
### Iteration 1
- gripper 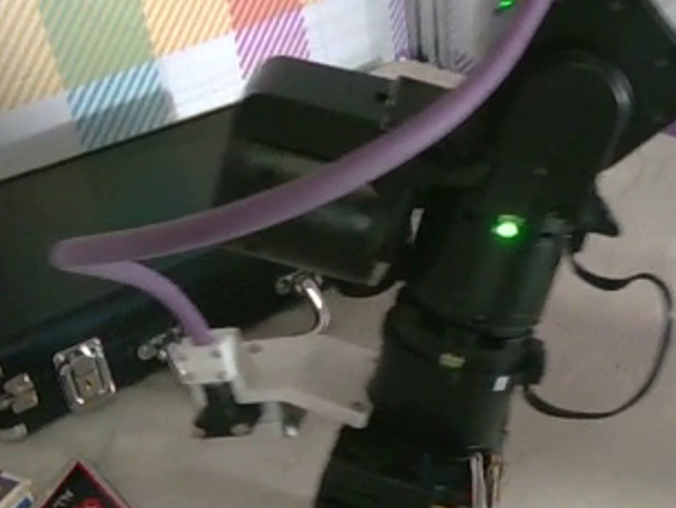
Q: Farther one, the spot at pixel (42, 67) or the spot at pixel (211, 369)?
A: spot at pixel (42, 67)
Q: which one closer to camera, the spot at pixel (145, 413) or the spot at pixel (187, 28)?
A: spot at pixel (145, 413)
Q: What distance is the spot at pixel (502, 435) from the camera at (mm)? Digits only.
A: 332

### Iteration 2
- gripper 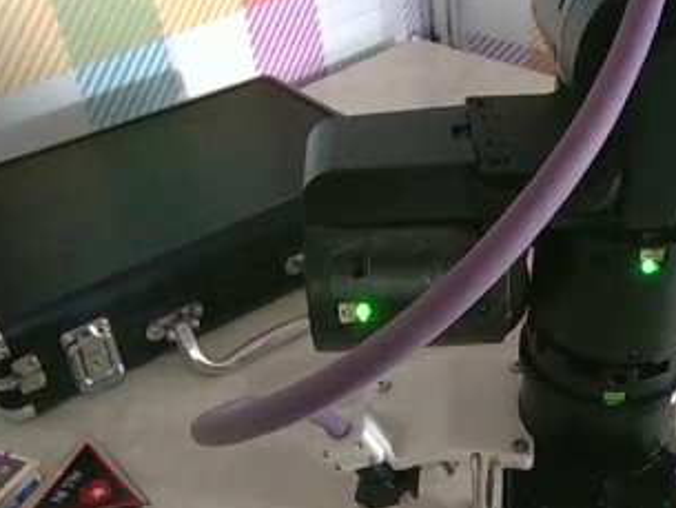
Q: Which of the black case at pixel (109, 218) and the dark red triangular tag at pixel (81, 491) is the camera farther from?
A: black case
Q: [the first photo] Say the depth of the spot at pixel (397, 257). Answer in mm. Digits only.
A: 304
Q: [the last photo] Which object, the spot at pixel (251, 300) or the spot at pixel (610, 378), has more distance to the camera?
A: spot at pixel (251, 300)
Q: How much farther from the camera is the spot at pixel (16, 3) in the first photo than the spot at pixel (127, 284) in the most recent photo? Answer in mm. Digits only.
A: 198
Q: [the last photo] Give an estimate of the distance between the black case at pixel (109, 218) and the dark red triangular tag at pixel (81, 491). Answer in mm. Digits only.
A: 176
